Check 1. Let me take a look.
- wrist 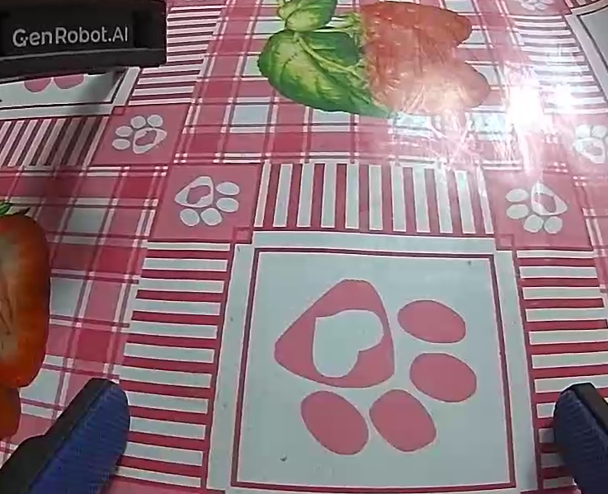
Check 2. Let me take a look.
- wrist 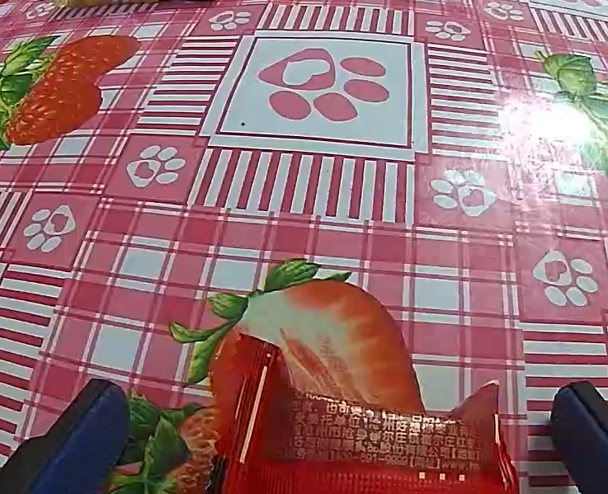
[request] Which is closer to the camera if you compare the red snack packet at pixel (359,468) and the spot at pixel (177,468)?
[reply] The red snack packet at pixel (359,468) is nearer the lens.
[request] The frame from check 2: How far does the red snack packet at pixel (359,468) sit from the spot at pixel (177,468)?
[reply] It comes to 48 millimetres.
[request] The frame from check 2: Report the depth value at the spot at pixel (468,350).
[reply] Looks like 118 millimetres.
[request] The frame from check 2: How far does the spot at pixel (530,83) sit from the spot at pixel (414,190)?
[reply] Somewhere around 77 millimetres.
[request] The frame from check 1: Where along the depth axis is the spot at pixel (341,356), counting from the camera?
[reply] 119 millimetres.
